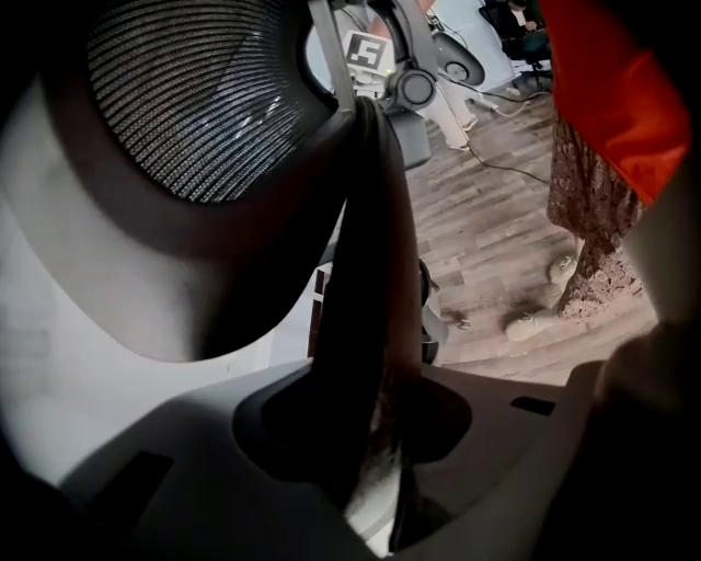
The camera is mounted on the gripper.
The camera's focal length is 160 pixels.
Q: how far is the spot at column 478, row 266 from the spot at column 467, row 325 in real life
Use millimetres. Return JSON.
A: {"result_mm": 348}
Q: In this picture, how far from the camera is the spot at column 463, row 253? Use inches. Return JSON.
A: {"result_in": 35.6}
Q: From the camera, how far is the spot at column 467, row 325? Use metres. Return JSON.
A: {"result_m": 0.769}
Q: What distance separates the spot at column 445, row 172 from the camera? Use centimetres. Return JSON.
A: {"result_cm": 117.2}
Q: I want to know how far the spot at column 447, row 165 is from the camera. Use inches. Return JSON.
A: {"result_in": 46.2}
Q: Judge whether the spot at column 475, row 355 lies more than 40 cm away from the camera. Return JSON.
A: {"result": true}
